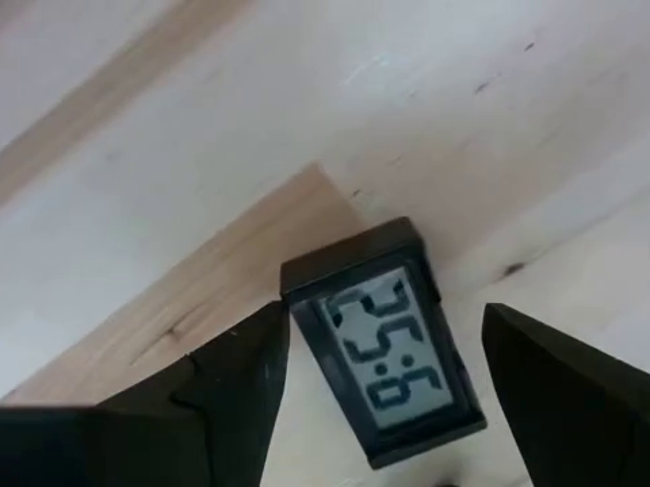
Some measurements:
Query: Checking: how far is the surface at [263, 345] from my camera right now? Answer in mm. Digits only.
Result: 82
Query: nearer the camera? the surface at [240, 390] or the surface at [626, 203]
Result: surface at [240, 390]
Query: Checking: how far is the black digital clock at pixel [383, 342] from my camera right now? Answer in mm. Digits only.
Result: 104
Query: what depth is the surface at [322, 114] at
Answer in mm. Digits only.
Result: 100
